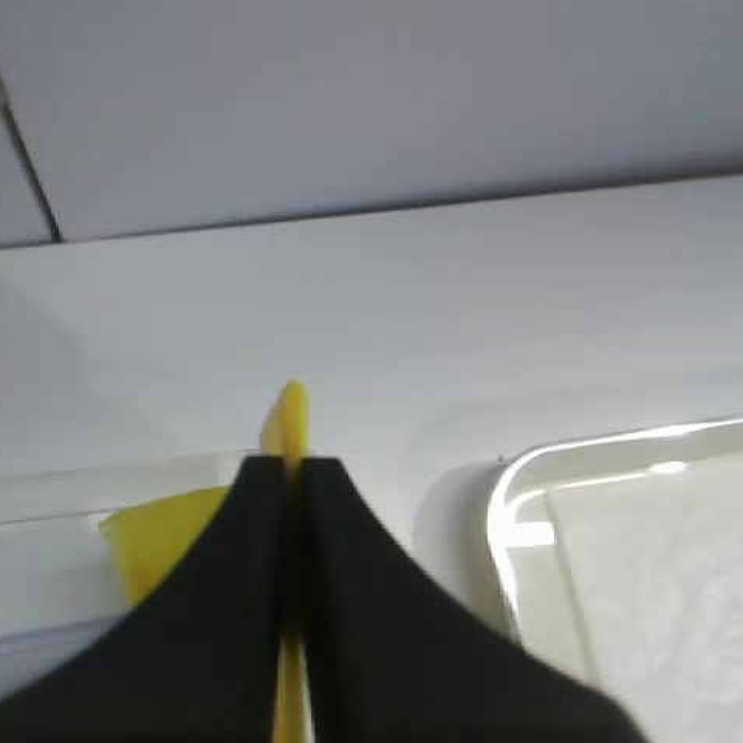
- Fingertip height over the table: 15.9 cm
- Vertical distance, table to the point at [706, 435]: 1.7 cm
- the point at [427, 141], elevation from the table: 3.9 cm
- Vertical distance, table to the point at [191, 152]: 4.2 cm
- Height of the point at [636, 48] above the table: 6.9 cm
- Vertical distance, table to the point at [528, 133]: 3.7 cm
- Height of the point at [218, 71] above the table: 7.3 cm
